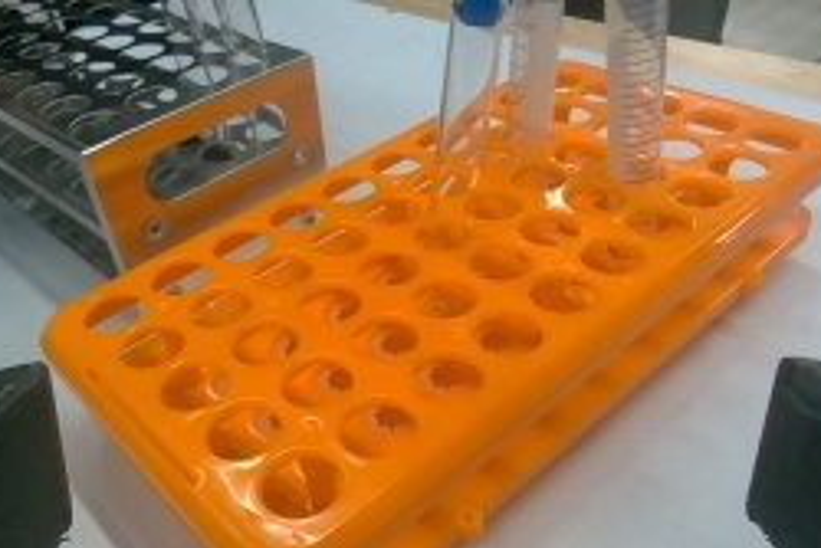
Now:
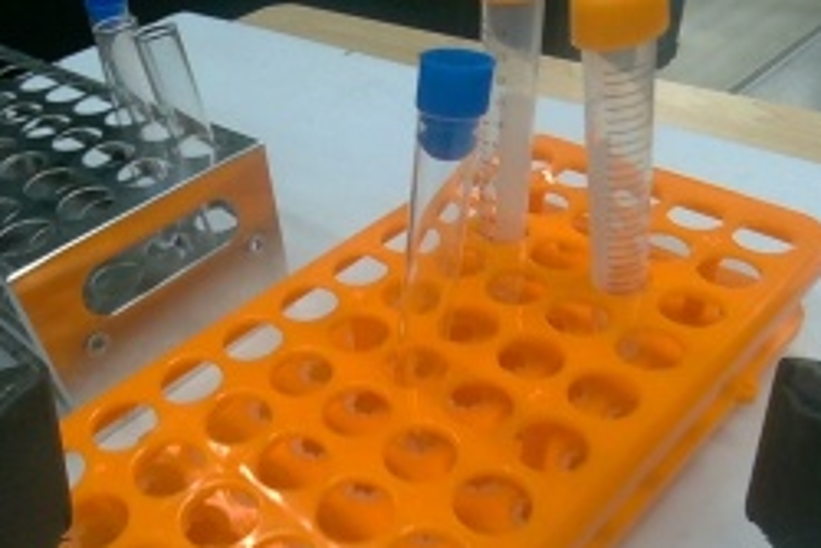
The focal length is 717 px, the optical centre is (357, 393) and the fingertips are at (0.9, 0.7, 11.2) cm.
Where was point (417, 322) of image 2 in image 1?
[447, 203]
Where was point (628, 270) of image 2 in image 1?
[643, 164]
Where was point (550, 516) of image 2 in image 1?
[554, 348]
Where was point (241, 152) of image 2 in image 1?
[291, 62]
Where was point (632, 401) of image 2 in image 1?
[637, 261]
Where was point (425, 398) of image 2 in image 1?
[451, 259]
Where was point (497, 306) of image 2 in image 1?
[520, 191]
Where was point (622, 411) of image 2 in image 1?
[627, 268]
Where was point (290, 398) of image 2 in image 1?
[330, 258]
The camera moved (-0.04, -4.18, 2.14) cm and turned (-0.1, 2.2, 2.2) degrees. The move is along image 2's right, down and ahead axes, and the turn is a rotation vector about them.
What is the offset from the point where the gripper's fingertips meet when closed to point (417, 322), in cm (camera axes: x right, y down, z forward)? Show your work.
Same point in image 1: (447, 203)
Lens distortion: small
Corrected for the turn = (447, 203) rotated by (0.1, -2.2, -2.2) degrees = (412, 200)
Parallax in y = 200 − 322 = -122 px
Pixels from centre = 200 − 393 = -193 px
Depth = (focal length × move down − pixels from centre × move ahead) / parallax = (717 × (-4.18) − (-193) × 2.14) / (-122) = (-2997.06 − (-413.02)) / (-122) = -2584.04 / (-122) = 21.2 cm
Right of the camera = (x − centre x) × depth / focal length = (417 − 357) × 21.2 / 717 = 1.8 cm
Down from the camera = (y − centre y) × depth / focal length = (322 − 393) × 21.2 / 717 = -2.1 cm
Offset = (right, down, depth) − fingertips = (1.8, -2.1, 21.2) − (0.9, 0.7, 11.2) = (0.9, -2.8, 10.0) cm
Would the fingertips close on that exact spot? no
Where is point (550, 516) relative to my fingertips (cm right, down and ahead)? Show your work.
Same point in image 1: (554, 348)
Lens distortion: small
Corrected for the turn = (554, 348) rotated by (0.1, -2.2, -2.2) degrees = (523, 340)
Parallax in y = 340 − 516 = -176 px
Pixels from centre = 340 − 393 = -53 px
Depth = (focal length × move down − pixels from centre × move ahead) / parallax = (717 × (-4.18) − (-53) × 2.14) / (-176) = (-2997.06 − (-113.42)) / (-176) = -2883.64 / (-176) = 16.4 cm
Right of the camera = (x − centre x) × depth / focal length = (550 − 357) × 16.4 / 717 = 4.4 cm
Down from the camera = (y − centre y) × depth / focal length = (516 − 393) × 16.4 / 717 = 2.8 cm
Offset = (right, down, depth) − fingertips = (4.4, 2.8, 16.4) − (0.9, 0.7, 11.2) = (3.5, 2.1, 5.2) cm
Would the fingertips close on that exact spot? no
